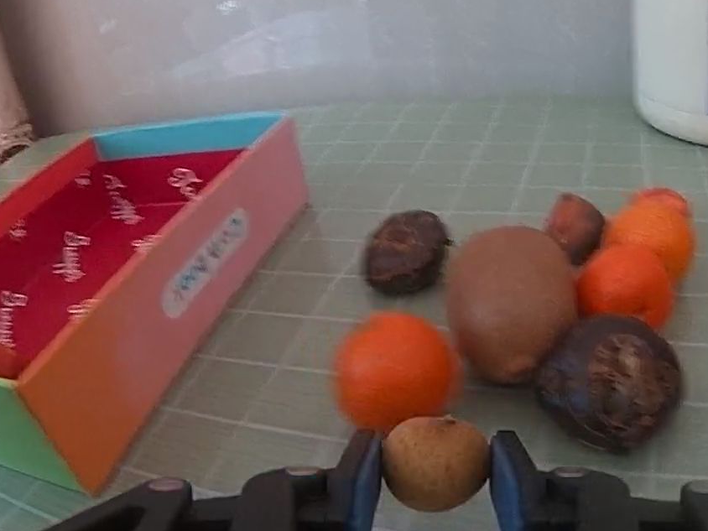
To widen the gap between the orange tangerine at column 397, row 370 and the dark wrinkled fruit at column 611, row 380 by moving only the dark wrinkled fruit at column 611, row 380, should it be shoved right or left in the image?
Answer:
Right
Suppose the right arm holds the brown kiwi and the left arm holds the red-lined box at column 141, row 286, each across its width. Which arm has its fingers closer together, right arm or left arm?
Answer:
Right arm
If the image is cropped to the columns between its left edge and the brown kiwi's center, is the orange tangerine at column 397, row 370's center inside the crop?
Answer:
Yes
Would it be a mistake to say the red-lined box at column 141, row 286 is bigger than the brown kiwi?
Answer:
No
